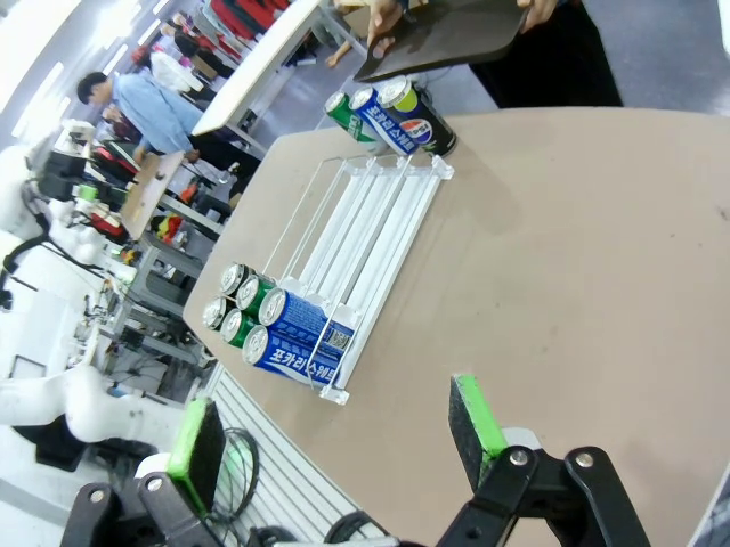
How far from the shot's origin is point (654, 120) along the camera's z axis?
1.309 feet

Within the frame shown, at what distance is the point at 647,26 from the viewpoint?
1.386m

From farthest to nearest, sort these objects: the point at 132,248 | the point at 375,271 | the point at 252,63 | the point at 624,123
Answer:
the point at 132,248 > the point at 252,63 > the point at 375,271 > the point at 624,123

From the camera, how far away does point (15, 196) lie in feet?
1.812

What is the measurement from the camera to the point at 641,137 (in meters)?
0.406

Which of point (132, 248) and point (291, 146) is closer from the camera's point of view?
point (291, 146)

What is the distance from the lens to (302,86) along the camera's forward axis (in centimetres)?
389.6

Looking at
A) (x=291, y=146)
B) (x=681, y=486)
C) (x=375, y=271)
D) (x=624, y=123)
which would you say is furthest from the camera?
(x=291, y=146)

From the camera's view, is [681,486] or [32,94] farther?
[32,94]

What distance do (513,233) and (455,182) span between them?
14.3 centimetres

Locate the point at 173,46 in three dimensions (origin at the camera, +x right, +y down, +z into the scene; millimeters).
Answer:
(-2330, -2893, 4033)

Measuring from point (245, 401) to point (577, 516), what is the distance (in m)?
0.969

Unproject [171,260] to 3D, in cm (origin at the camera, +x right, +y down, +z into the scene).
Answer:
(-129.0, -16.9, 253.2)

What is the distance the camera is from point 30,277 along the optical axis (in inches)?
97.84

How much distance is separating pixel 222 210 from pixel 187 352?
45.22 inches

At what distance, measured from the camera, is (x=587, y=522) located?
0.250 ft

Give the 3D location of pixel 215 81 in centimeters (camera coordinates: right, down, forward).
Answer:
(-179.9, -241.9, 427.1)

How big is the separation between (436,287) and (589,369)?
0.751 feet

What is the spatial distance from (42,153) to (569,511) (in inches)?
32.49

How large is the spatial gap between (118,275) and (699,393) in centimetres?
283.4

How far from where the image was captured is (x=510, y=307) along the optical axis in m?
0.449

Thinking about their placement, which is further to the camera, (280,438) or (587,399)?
(280,438)

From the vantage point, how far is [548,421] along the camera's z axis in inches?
14.48
